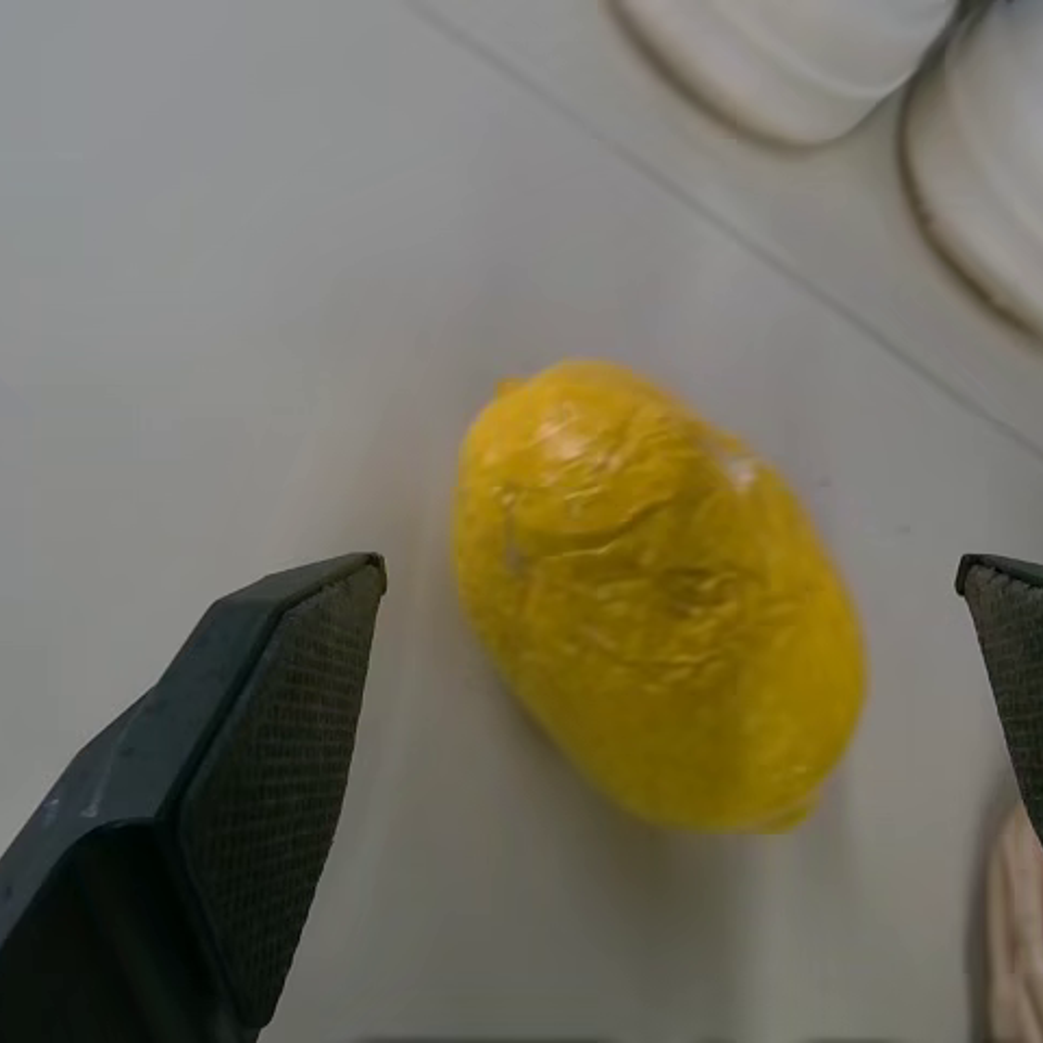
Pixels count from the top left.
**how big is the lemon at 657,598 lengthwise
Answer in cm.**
7.5 cm

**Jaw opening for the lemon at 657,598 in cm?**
5.3 cm

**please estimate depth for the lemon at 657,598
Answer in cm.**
11.9 cm

